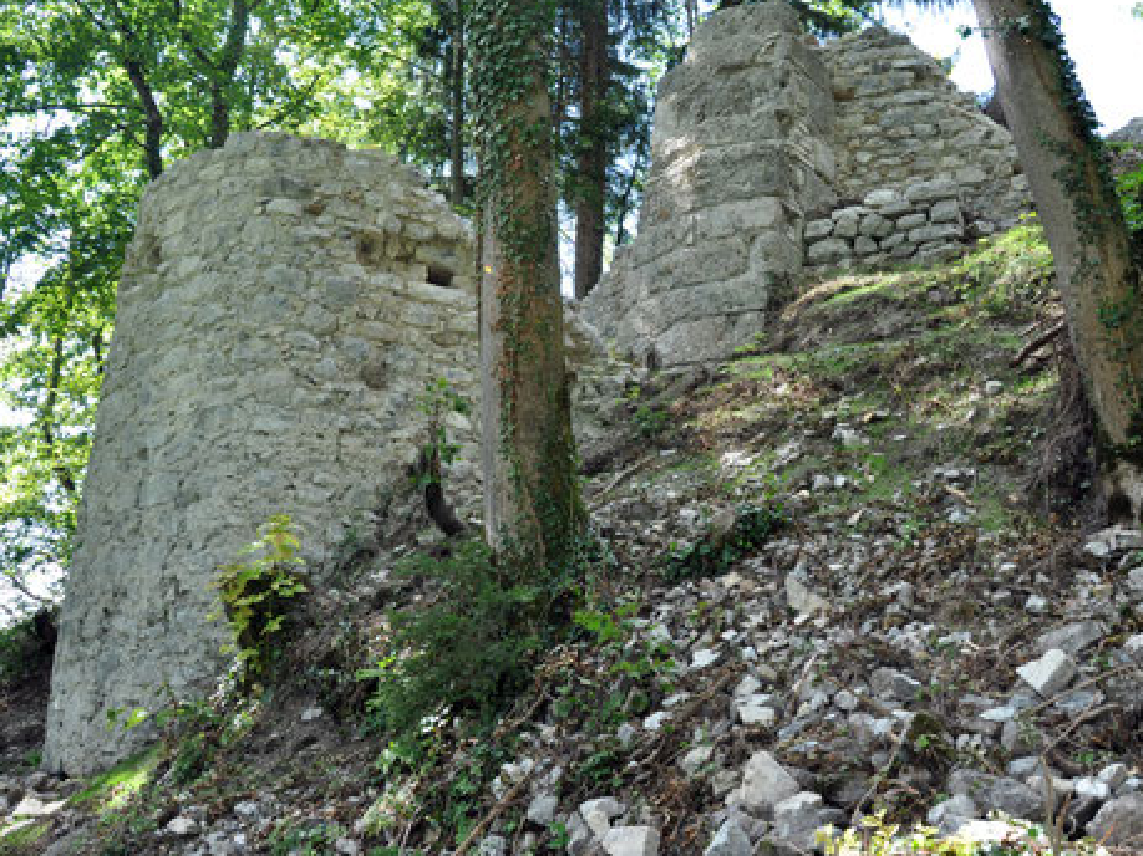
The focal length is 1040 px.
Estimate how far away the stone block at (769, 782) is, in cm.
302.9
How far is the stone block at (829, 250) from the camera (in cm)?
862.5
